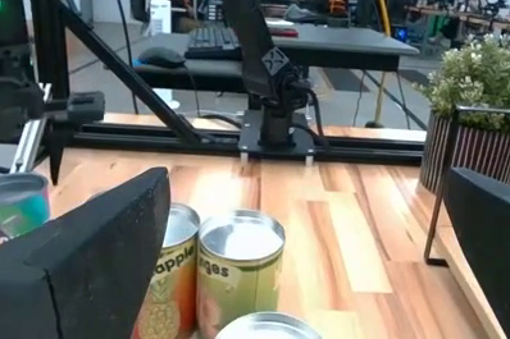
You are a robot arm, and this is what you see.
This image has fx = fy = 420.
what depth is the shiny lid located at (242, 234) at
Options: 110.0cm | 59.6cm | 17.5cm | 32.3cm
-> 32.3cm
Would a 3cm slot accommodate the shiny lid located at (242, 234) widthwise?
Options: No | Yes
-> No
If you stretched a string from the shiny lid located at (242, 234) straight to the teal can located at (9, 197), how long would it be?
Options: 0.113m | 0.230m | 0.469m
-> 0.230m
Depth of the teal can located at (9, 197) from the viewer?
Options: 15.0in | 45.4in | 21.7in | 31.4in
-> 15.0in
